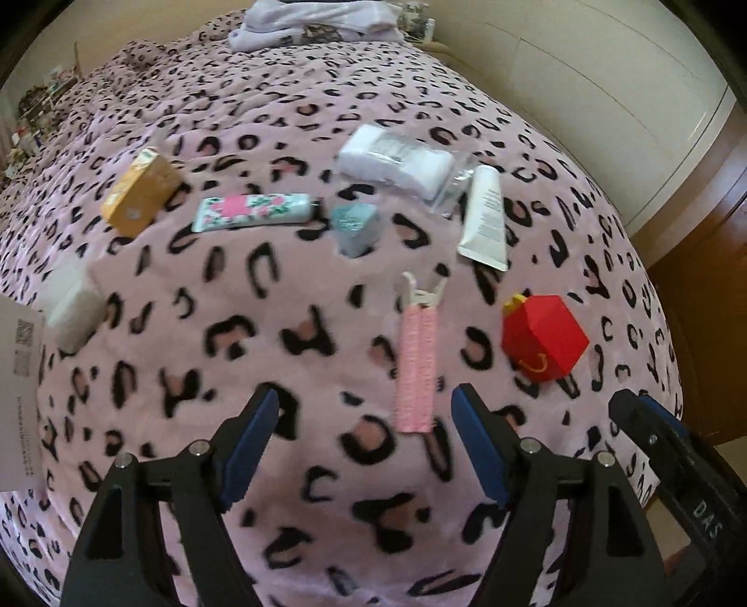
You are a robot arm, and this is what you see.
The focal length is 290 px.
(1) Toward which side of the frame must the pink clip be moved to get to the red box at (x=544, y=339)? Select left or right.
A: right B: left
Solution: A
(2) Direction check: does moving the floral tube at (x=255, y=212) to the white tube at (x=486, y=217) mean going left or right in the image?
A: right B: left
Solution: A
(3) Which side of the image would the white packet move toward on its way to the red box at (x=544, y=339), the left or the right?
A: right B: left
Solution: A
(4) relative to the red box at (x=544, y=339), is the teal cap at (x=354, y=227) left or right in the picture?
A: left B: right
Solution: A
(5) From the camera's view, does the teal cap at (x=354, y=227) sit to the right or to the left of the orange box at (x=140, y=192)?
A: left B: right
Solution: B
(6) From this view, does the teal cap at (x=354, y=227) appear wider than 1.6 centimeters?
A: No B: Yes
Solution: B
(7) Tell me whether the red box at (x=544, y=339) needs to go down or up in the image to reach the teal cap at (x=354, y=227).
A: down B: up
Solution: B
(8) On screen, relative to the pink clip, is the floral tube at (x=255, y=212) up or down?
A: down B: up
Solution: B
